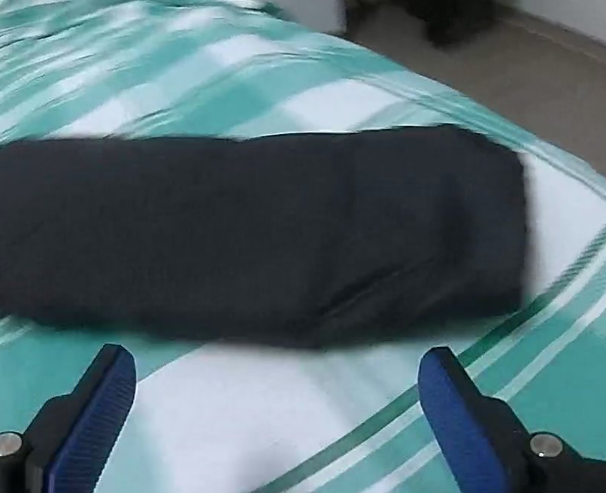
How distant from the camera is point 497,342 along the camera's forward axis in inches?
6.90

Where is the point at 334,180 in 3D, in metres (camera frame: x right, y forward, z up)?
(0.015, 0.222, 0.032)

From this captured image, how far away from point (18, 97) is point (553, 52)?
1.81 meters

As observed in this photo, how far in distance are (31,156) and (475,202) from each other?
1.033ft

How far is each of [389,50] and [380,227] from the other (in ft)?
5.53

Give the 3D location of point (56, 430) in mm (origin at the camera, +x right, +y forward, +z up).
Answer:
(-45, 73, -35)

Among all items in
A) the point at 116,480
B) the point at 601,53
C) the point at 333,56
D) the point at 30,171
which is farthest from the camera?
the point at 601,53

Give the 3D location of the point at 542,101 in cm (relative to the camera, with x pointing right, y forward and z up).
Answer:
(76.9, 128.0, 44.6)

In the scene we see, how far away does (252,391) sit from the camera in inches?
7.19

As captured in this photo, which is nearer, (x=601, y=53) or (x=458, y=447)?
(x=458, y=447)

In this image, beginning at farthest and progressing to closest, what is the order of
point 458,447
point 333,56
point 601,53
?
point 601,53
point 333,56
point 458,447

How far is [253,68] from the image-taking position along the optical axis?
406 millimetres

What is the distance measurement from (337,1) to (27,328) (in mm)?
1728

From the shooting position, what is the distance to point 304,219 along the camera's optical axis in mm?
212

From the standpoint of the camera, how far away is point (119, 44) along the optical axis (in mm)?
591

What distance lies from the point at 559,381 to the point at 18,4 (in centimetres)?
147.8

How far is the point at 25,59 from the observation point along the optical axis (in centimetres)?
74.6

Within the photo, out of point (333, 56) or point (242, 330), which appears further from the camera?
point (333, 56)

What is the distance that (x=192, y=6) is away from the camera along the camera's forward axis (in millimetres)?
662

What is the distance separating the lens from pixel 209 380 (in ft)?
0.62

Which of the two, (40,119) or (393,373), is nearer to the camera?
(393,373)

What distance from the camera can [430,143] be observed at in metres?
0.22
